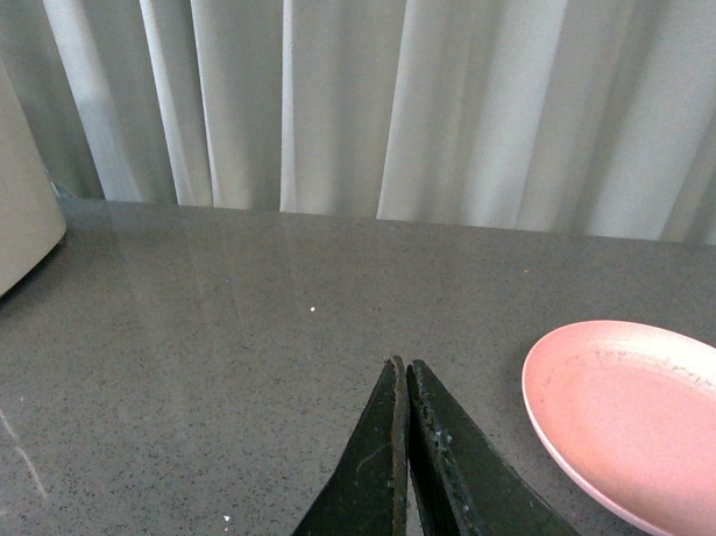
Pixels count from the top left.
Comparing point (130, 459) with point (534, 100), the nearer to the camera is point (130, 459).
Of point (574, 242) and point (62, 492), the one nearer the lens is point (62, 492).
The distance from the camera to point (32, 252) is 57 centimetres.
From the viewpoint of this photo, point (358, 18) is 59 centimetres away.
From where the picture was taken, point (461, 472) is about 7 centimetres away.
